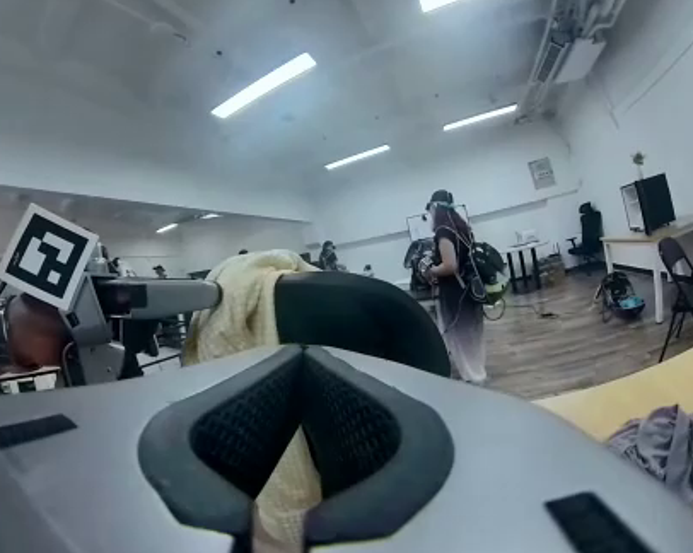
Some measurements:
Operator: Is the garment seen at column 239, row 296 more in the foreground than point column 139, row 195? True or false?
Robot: true
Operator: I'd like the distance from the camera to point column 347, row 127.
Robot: 456 centimetres
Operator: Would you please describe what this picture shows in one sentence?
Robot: A wide-angle view over a gripper shows a pale yellow cloth close by, with a person wearing a cap and a backpack standing in a large white-walled room with desks and chairs.
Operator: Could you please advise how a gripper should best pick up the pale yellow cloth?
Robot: Pinch a loose fold and lift gently.
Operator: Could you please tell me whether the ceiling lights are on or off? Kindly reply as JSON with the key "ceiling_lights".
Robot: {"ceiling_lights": "on"}
